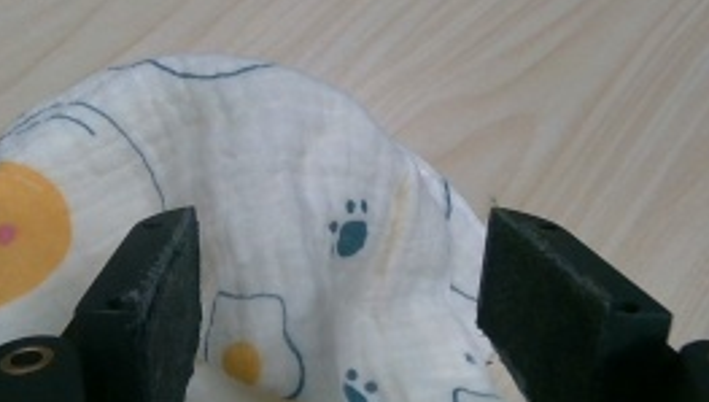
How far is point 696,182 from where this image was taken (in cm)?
22.4

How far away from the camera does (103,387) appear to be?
65mm

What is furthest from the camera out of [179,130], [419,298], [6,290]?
[419,298]

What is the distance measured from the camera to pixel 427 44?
0.23 metres

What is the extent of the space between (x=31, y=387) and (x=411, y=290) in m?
0.12

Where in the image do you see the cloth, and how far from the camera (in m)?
(314, 257), 0.126 m

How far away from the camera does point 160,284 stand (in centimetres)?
7.5

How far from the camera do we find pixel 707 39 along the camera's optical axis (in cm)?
26.1

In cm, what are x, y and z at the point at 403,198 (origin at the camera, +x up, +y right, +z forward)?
(0.1, 1.2, 15.7)

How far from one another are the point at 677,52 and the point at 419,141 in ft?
0.41

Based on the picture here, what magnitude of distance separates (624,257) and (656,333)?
0.14 metres

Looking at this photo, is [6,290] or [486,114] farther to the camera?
[486,114]

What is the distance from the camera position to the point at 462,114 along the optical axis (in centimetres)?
21.7

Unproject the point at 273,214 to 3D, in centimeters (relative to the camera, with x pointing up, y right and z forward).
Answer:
(-0.3, -1.7, 12.4)

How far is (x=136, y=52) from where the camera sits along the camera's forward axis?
0.660ft

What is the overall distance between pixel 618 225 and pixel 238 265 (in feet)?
0.48

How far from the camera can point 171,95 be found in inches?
5.39

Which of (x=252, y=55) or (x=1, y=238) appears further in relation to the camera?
(x=252, y=55)
